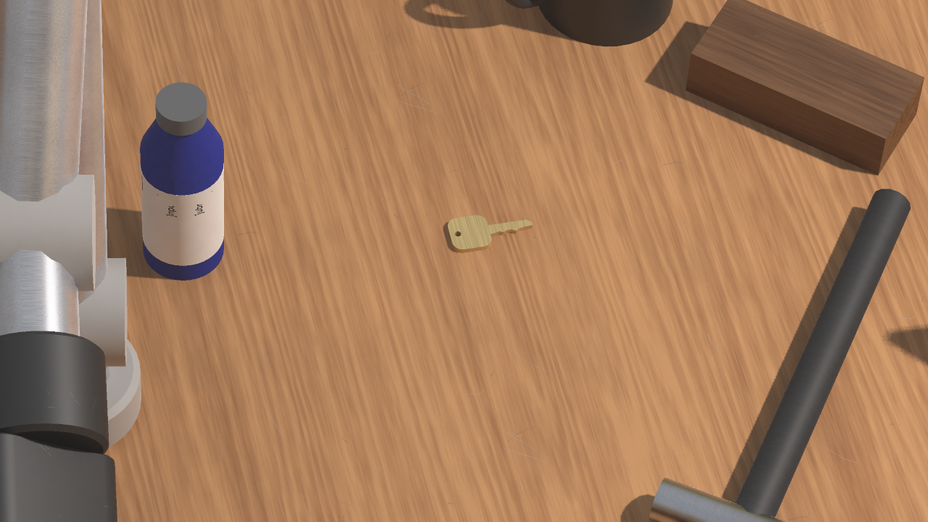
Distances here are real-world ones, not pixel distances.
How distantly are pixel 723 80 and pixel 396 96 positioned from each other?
0.680ft

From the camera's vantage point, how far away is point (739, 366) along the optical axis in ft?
7.676

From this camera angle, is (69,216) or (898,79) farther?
(898,79)

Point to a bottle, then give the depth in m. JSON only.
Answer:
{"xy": [182, 186], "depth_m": 2.286}

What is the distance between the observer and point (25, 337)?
6.608ft

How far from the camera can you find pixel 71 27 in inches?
80.56

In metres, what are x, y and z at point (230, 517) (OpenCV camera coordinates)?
(-0.136, 0.149, 2.256)

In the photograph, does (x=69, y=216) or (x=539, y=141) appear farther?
(x=539, y=141)

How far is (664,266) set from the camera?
2383 mm

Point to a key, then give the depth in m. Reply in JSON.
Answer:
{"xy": [479, 232], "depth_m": 2.388}

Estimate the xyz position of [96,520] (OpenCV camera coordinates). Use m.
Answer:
(-0.192, 0.135, 2.018)

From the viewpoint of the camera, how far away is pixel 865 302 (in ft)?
7.708

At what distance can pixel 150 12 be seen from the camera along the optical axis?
2.488 m

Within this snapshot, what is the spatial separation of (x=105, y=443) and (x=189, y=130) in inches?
11.46

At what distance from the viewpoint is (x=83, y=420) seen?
2.009 metres

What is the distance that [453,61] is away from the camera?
2.476 meters

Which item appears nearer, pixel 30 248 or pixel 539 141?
pixel 30 248

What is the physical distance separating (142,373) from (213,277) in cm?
8.4

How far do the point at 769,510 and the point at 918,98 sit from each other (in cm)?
33.7
